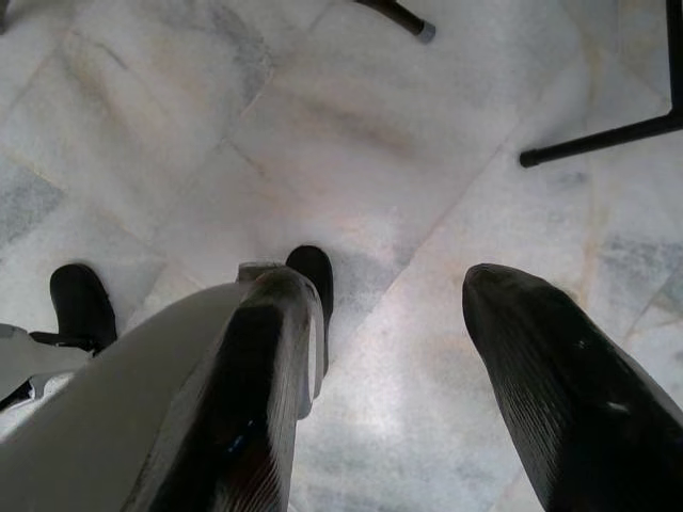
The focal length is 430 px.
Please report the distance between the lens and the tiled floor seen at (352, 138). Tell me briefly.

I'd say 63.0 cm.

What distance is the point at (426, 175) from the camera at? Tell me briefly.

63.3 cm, roughly.

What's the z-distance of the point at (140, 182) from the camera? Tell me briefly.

The depth is 62.5 cm.

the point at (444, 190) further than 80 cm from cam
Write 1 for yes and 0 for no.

0

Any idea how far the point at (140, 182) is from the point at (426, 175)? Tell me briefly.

Just about 41.7 cm.

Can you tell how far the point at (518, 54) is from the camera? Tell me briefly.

Looks like 63.6 cm.

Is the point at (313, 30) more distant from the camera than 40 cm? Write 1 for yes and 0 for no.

1

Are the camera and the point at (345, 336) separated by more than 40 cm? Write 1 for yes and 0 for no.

1

